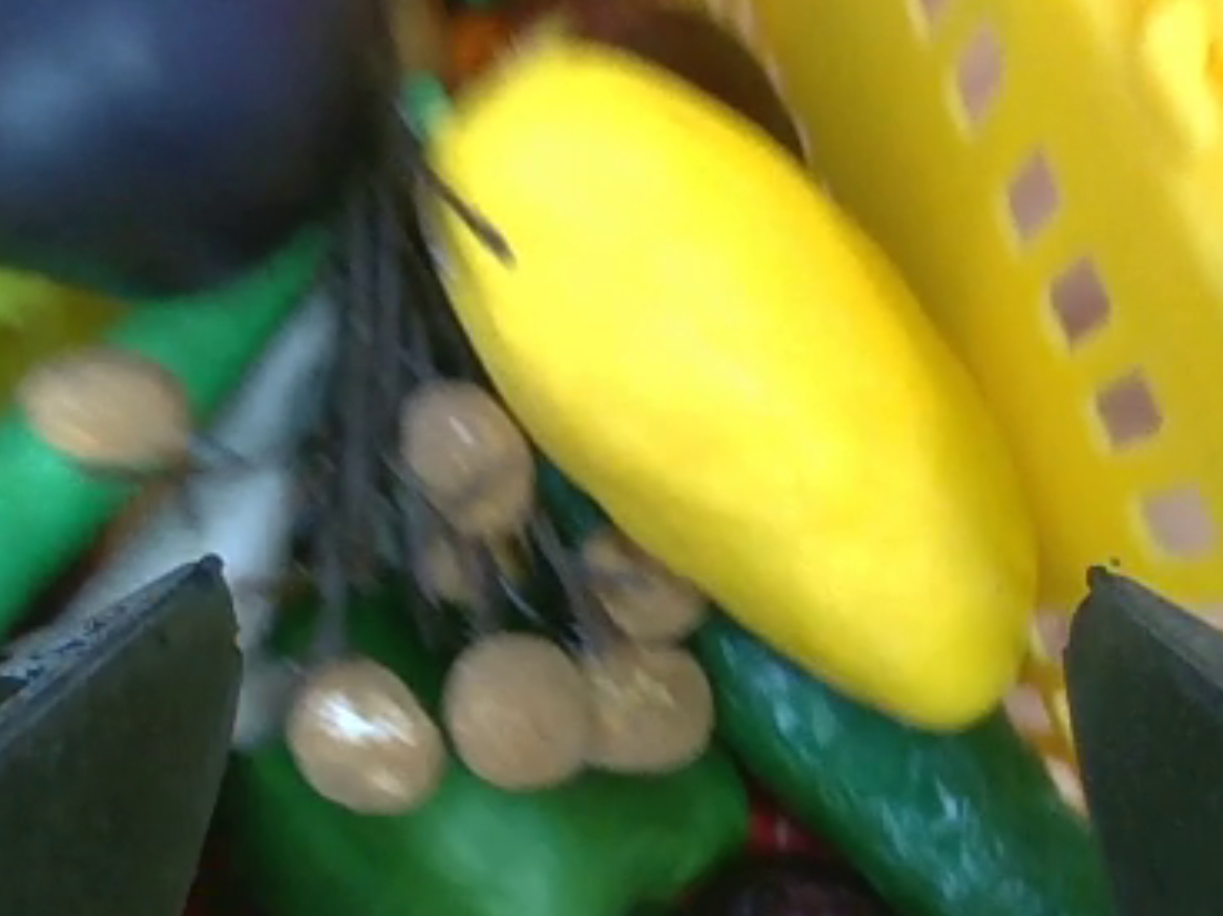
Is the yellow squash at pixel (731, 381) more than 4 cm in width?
Yes.
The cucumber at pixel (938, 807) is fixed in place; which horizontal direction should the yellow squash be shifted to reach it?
Right.
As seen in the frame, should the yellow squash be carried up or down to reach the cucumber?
Down.
